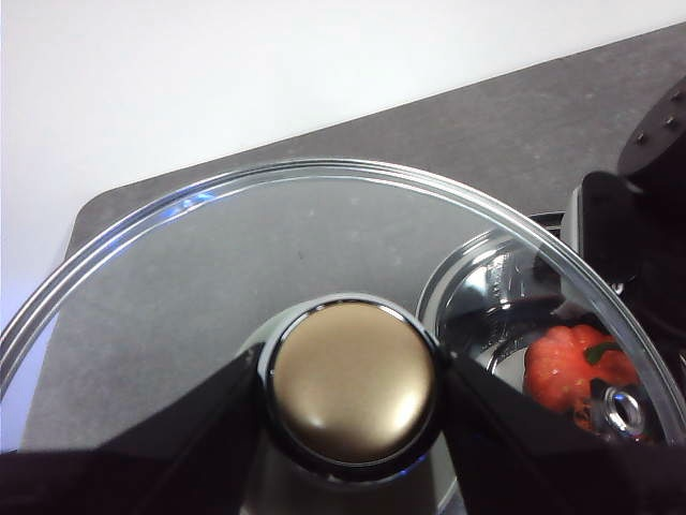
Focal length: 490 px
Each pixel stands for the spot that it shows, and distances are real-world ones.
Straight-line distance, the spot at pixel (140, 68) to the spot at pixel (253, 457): 72.4 cm.
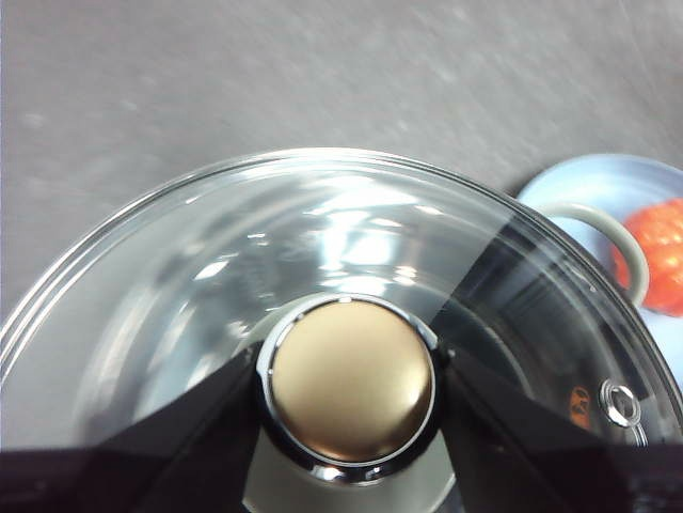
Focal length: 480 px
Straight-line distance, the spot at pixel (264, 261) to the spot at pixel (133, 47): 37.6 cm.
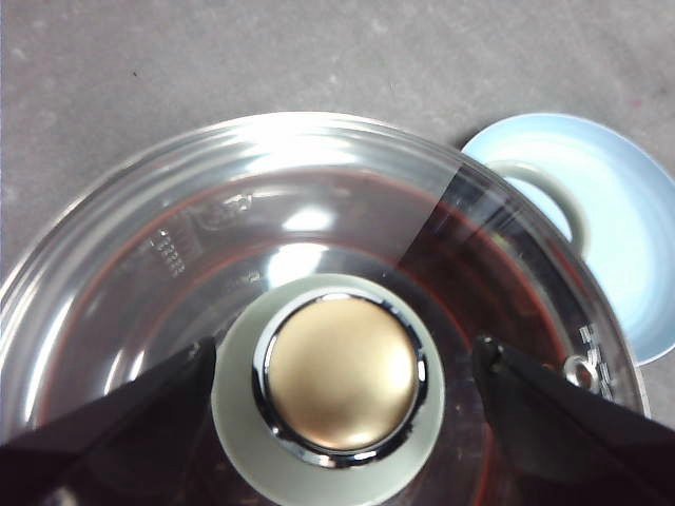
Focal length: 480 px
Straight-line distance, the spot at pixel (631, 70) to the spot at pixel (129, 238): 46.0 cm.
